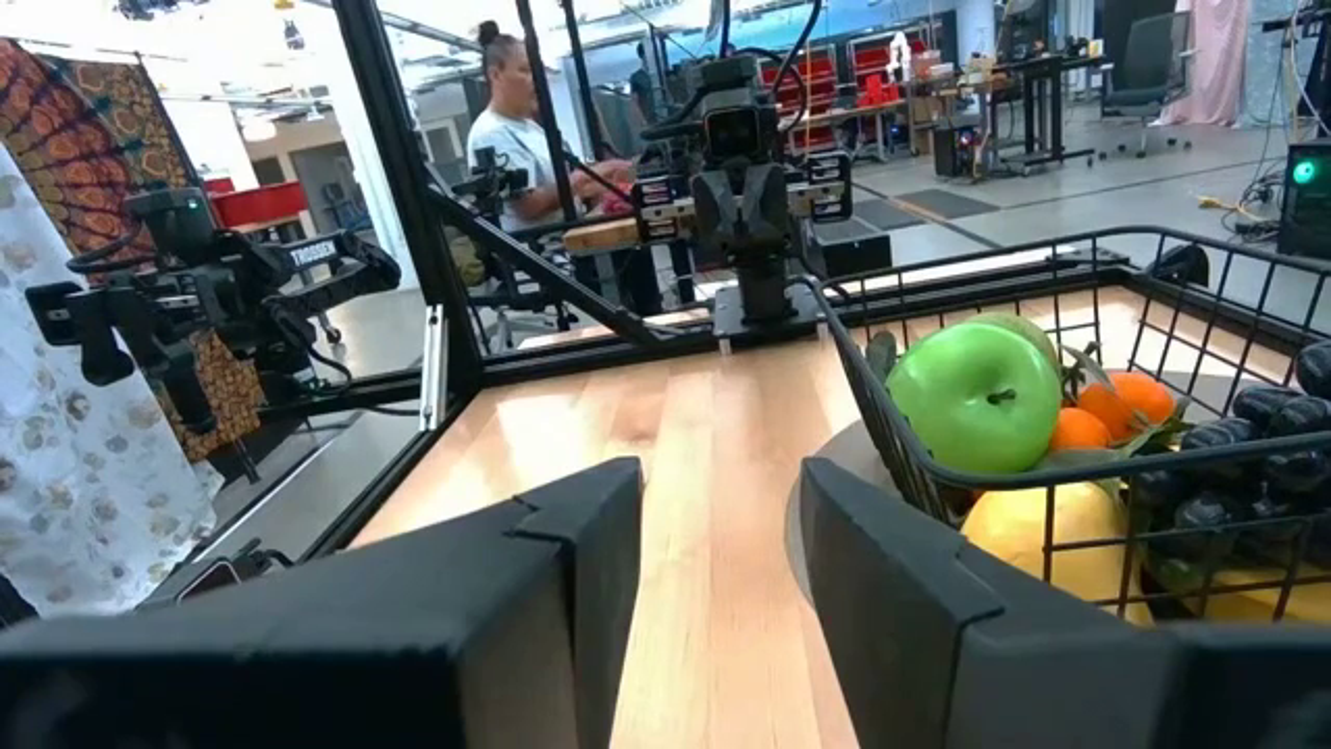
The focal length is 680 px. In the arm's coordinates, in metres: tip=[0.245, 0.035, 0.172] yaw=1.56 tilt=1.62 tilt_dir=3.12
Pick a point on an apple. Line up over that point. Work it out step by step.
Apple: pixel (972, 381)
Where the gripper would land: below the image
Error right in the image ≈ 0.124 m
Error up in the image ≈ 0.209 m
Image right, in the arm's axes = (cos(yaw), sin(yaw)) = (cos(1.56), sin(1.56)) = (0.011, 1.000)
Image up, in the arm's axes = (-sin(yaw), cos(yaw)) = (-1.000, 0.011)
Move = error right × image right + error up × image up = 0.124 × (0.011, 1.000) + 0.209 × (-1.000, 0.011) = (-0.208, 0.126) m
Target = tip + move = (0.245, 0.035) + (-0.208, 0.126) = (0.037, 0.161) m
Distance to move = √((-0.208)² + 0.126²) = 0.243 m
Lined up already (within 0.02 m)? 0.243 ≥ 0.02, so no
